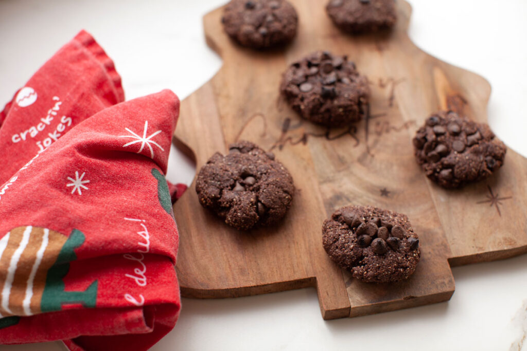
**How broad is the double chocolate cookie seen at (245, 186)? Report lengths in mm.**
Approximately 60 mm.

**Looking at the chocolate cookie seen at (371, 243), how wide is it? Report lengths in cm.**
Best guess: 6.0 cm.

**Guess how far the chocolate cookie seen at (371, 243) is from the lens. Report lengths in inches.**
I'd say 17.4 in.

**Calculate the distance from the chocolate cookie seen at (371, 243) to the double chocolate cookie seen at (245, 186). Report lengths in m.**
Somewhere around 0.086 m.

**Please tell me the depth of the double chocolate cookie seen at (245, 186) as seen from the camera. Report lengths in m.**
I'd say 0.463 m.

